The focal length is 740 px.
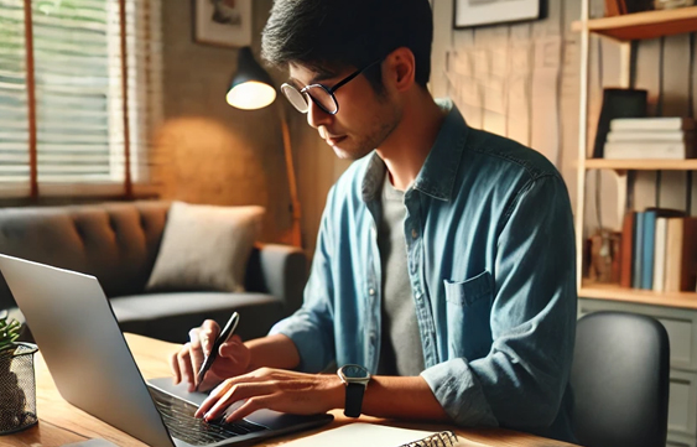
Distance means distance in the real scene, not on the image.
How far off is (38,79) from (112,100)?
390 mm

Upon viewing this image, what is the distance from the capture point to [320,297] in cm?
151

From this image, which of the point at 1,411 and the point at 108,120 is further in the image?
the point at 108,120

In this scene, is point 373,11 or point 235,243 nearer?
point 373,11

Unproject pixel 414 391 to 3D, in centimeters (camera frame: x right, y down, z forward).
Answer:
(9, 23, 101)

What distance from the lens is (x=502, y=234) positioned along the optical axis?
3.84 feet

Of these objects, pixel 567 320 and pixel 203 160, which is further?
pixel 203 160

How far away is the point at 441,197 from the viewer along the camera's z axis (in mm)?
1292

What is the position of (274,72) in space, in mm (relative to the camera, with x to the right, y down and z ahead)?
(-458, -933, 4534)

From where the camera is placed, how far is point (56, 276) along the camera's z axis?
2.84ft

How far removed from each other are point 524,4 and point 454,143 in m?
2.18

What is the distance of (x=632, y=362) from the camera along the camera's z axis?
1.27 meters

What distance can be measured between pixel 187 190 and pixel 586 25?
2.34 metres

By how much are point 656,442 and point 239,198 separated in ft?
11.1

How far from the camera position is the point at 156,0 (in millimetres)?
3892

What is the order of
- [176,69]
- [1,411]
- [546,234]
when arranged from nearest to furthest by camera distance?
[1,411]
[546,234]
[176,69]

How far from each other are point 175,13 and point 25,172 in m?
1.18

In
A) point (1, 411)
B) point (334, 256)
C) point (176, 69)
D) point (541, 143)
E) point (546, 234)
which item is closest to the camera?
point (1, 411)

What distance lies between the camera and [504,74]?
3.37m

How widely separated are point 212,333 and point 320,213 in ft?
10.5

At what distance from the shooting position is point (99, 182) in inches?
148

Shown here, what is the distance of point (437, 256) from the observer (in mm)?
1289

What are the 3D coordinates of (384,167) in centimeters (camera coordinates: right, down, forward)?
(7, -11, 146)
